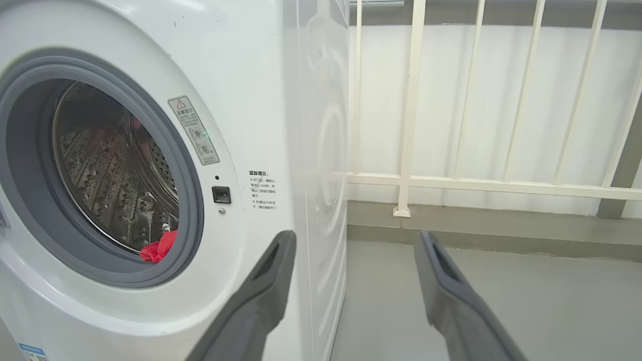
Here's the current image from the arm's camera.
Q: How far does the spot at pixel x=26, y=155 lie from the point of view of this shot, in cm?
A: roughly 45 cm
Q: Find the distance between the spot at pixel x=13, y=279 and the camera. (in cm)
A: roughly 49 cm
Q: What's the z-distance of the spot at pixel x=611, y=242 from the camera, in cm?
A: roughly 90 cm
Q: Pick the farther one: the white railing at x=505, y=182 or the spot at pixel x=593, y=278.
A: the white railing at x=505, y=182
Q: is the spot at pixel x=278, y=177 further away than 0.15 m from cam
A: yes
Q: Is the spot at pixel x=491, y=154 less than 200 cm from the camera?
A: yes
